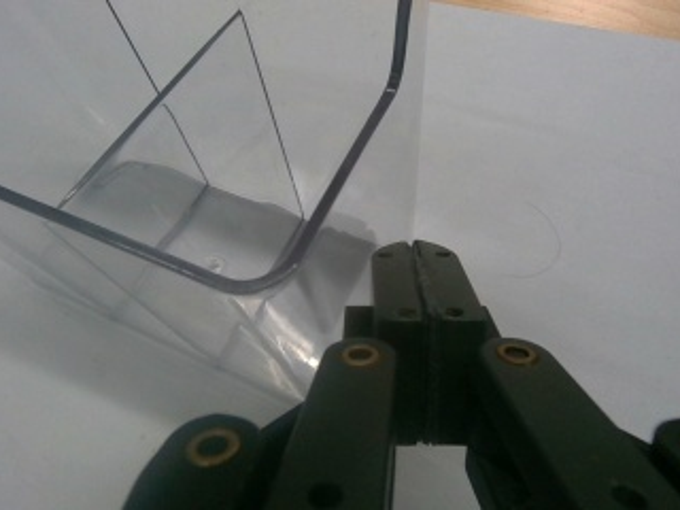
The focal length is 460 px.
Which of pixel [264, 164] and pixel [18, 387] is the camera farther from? Pixel [264, 164]
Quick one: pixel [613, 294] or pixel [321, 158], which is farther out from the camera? Pixel [321, 158]
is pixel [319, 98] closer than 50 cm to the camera Yes
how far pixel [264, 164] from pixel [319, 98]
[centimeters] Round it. ~4 cm
